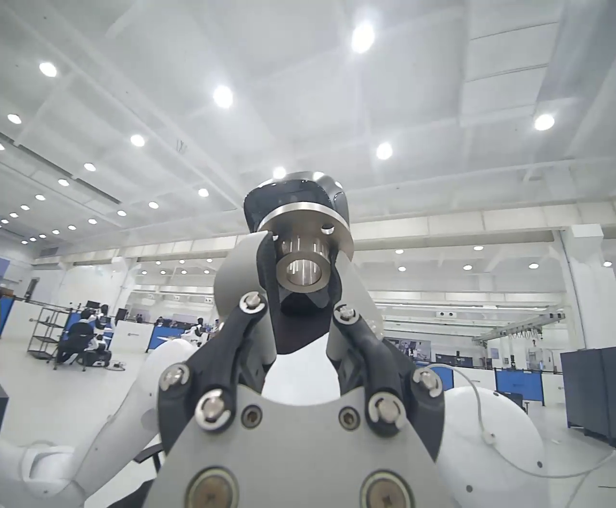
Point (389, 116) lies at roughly 3.01 metres from the camera.
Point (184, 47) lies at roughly 2.52 metres from the camera.
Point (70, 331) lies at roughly 3.75 metres from the camera.
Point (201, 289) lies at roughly 6.32 metres from the camera.
